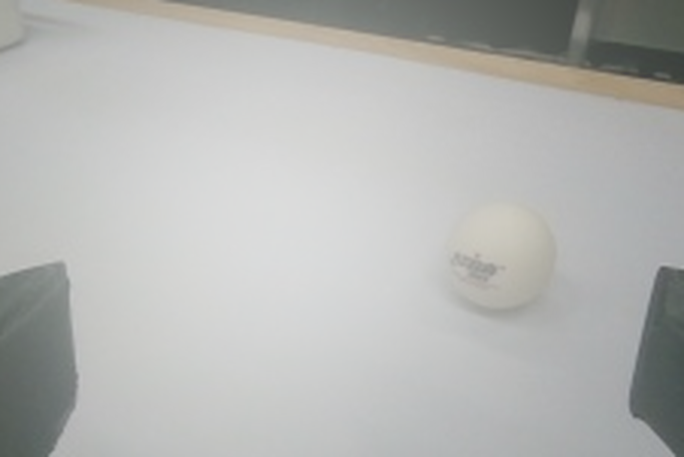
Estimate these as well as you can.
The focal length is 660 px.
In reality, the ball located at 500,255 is 38 millimeters wide.
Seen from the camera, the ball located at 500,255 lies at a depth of 228 millimeters.
